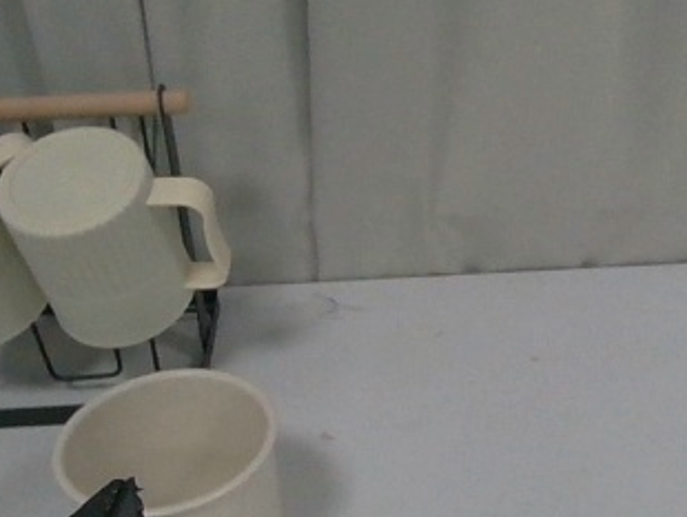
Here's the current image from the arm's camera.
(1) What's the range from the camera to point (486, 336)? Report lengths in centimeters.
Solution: 59.4 centimeters
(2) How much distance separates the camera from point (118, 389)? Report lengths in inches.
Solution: 16.2 inches
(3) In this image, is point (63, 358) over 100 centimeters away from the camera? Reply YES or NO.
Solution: NO
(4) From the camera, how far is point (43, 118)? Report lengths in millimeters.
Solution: 510 millimeters
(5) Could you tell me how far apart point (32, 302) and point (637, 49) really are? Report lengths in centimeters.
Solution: 39.4 centimeters
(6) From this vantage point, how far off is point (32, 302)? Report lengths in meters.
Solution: 0.500 meters
